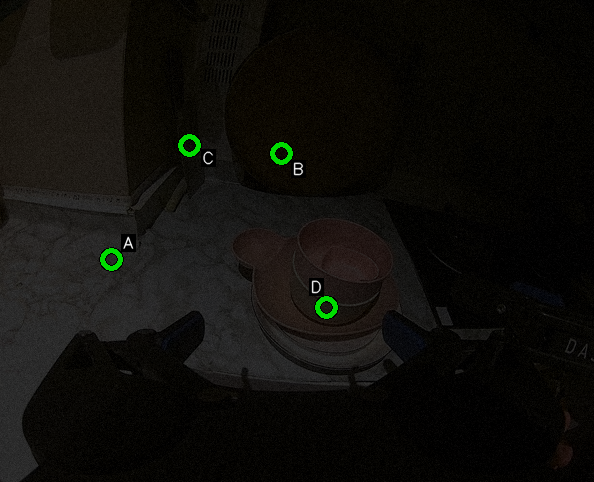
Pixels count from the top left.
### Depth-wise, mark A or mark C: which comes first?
mark A

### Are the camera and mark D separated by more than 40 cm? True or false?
false

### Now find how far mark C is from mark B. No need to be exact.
18 cm

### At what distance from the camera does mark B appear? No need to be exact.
53 cm

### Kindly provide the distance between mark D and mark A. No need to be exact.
33 cm

